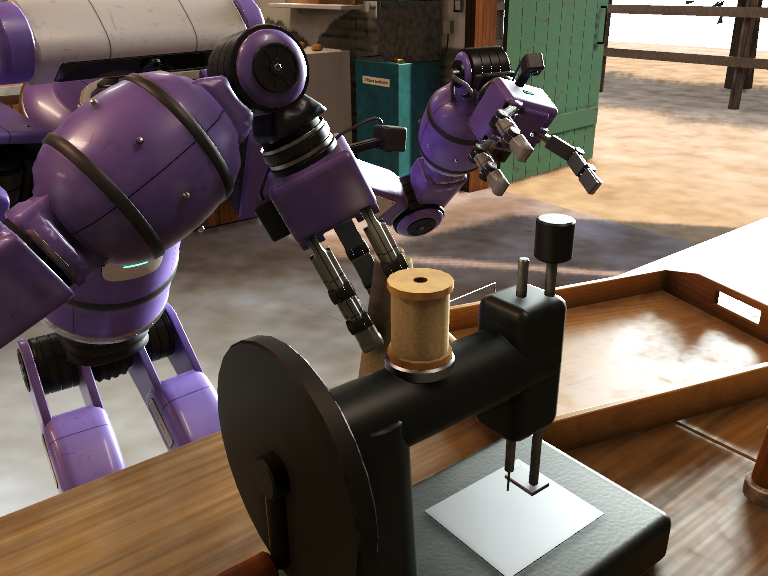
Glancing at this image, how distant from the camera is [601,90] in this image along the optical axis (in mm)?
9226

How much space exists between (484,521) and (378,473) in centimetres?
20.2

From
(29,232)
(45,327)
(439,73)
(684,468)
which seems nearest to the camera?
(29,232)

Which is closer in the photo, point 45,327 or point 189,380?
point 189,380

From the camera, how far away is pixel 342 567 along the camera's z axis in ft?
1.33

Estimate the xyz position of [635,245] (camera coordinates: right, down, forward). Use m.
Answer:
(1.369, -0.231, 3.927)

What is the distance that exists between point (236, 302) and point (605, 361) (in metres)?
2.52

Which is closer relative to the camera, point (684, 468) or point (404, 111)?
point (684, 468)

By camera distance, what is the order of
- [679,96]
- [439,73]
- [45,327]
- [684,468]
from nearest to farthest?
[684,468]
[45,327]
[439,73]
[679,96]

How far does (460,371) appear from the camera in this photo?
0.50m

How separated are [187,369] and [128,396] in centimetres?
133.5

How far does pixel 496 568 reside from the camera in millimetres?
570

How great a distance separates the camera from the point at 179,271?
3646mm

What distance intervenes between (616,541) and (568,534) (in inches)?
1.53

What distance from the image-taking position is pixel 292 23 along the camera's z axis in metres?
6.18

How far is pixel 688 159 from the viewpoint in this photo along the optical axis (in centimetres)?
577.3

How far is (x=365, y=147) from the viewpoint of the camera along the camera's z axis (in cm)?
65.2

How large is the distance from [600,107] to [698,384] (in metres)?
7.90

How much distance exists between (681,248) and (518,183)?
59.90 inches

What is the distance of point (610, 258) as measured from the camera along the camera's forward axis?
3.75 metres

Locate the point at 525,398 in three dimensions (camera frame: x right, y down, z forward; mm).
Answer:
(107, 83, 544)

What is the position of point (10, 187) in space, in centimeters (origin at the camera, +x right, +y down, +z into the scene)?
(-42.3, -11.4, 81.6)

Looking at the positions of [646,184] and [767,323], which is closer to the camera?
[767,323]
